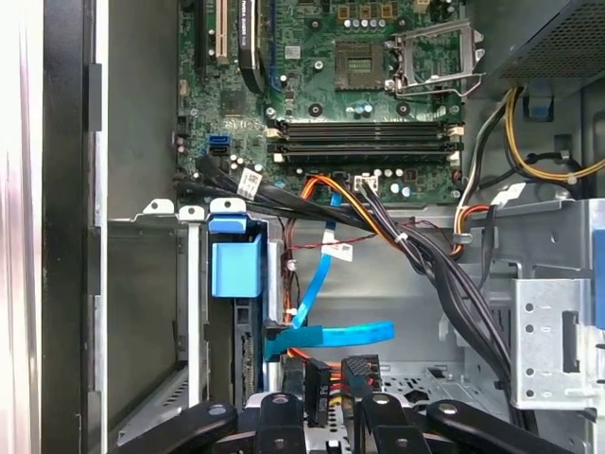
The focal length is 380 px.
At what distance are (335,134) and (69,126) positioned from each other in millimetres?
197

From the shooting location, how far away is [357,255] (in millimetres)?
338

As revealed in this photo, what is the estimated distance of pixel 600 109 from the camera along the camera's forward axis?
311 mm

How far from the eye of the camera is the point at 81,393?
167 millimetres

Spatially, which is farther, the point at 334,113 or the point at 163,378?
the point at 334,113

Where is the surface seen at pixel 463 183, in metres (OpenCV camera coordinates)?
(0.138, -0.040, 0.316)

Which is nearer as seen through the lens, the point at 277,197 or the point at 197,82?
the point at 277,197

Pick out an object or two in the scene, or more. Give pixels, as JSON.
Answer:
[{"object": "flat blue wire", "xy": [331, 335]}, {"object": "black connector", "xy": [319, 381]}]

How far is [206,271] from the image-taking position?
0.614 feet

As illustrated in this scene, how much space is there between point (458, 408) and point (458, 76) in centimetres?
26.9

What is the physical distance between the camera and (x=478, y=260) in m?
0.273

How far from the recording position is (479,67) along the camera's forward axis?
0.293m

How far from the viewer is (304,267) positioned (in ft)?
1.099

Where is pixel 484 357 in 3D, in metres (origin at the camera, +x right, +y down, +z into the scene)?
(0.104, 0.071, 0.210)

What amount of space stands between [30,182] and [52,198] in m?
0.233

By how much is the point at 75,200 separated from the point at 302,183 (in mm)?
186

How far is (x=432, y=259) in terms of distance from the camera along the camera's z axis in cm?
25.4
